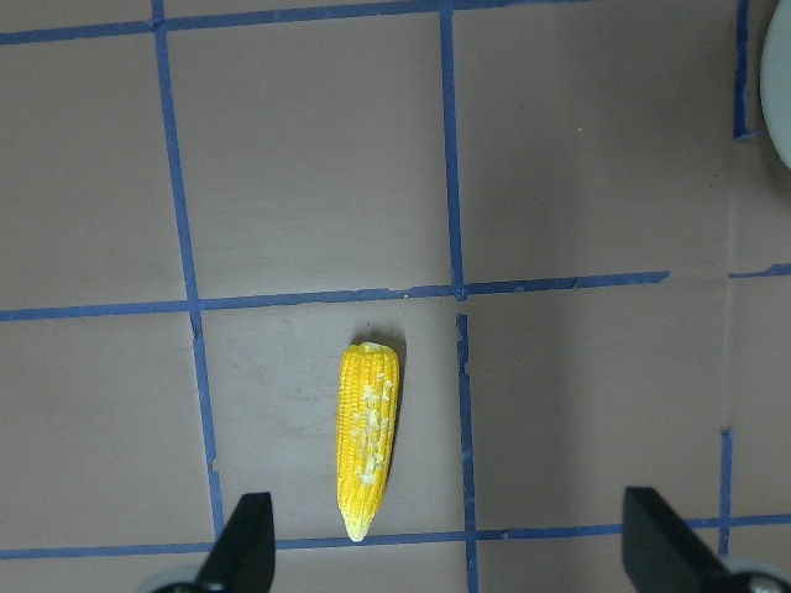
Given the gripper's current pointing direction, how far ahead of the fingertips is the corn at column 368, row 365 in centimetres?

around 31.9 cm

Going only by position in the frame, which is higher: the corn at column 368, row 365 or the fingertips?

the corn at column 368, row 365

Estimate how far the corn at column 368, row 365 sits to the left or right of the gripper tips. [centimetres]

left by 3.8 cm

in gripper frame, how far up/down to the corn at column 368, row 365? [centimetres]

down by 3.2 cm

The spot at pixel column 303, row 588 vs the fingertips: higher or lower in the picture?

lower

